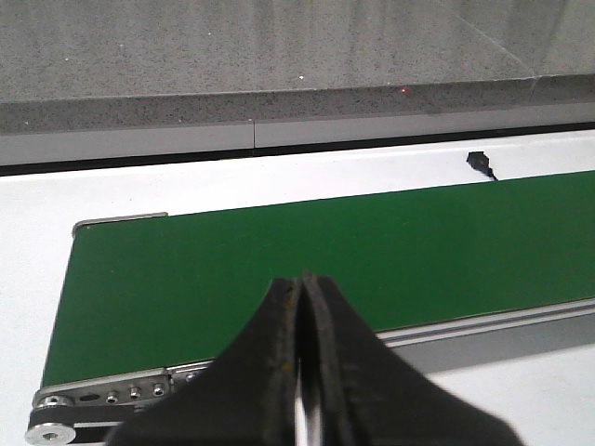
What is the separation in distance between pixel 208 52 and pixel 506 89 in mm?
396

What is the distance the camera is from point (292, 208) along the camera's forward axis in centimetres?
42.6

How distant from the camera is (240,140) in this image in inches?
23.39

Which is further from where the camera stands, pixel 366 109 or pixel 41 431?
pixel 366 109

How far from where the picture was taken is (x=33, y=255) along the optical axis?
0.46 m

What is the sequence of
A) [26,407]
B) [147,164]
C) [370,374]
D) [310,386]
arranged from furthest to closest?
1. [147,164]
2. [26,407]
3. [310,386]
4. [370,374]

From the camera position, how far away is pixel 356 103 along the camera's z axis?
0.58 meters

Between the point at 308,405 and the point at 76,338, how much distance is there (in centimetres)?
25.9

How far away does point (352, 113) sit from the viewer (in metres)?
0.59

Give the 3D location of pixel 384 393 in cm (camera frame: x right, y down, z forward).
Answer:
(1.2, 2.8, 6.6)

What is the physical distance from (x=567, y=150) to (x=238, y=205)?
0.47 m

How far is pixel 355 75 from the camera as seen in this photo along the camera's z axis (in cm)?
58.6

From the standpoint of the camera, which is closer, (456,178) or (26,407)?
(26,407)

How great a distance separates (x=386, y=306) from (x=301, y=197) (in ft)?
0.75

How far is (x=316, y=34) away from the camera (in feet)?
2.04

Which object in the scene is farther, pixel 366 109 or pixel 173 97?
pixel 366 109

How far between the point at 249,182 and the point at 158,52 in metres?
0.21

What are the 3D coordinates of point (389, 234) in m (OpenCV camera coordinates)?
(0.080, 0.029, 0.404)

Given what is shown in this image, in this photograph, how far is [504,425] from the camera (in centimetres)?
5.9

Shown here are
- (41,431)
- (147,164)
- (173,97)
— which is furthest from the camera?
(147,164)

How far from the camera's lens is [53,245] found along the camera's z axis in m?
0.47

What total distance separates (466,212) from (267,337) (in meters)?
0.38

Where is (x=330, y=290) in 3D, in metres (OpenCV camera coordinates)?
(0.008, 0.021, 0.110)
